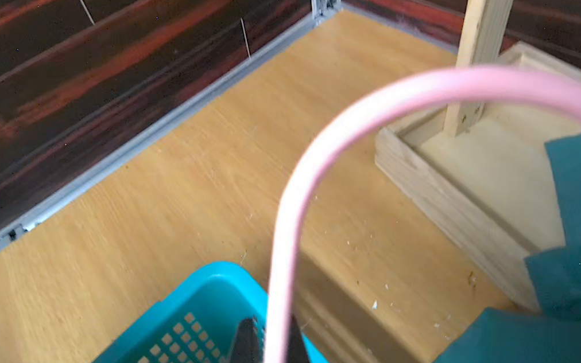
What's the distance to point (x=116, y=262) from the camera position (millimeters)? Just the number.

459

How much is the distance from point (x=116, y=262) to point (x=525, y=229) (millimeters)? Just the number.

444

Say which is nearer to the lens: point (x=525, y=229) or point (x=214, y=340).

point (x=214, y=340)

